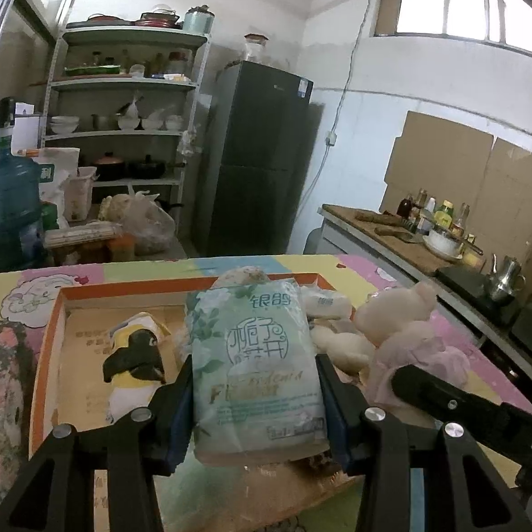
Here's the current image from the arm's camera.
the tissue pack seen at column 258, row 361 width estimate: 4.6 centimetres
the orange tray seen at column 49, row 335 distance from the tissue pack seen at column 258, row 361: 18.0 centimetres
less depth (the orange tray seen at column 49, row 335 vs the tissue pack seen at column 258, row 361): The tissue pack
